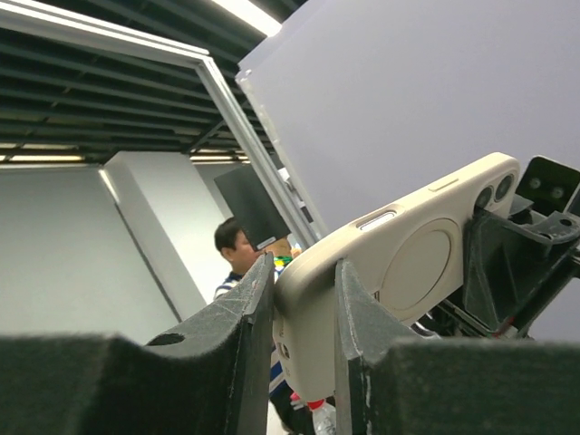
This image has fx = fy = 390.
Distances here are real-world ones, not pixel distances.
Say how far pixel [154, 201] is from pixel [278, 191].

2986 millimeters

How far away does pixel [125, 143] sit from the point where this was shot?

3597 millimeters

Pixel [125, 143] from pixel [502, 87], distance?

3512 millimeters

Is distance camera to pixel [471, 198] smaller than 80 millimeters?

no

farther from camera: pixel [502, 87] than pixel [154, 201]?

no

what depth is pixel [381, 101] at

730 millimeters

